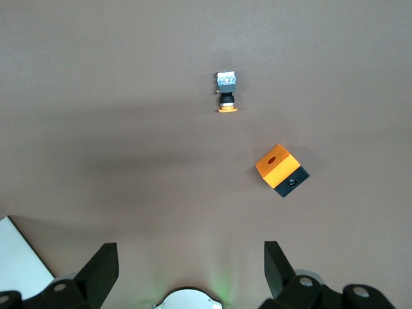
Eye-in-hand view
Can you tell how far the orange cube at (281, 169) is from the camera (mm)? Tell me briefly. I'd say 482 millimetres.
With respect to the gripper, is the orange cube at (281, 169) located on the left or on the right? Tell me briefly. Right, that's it.
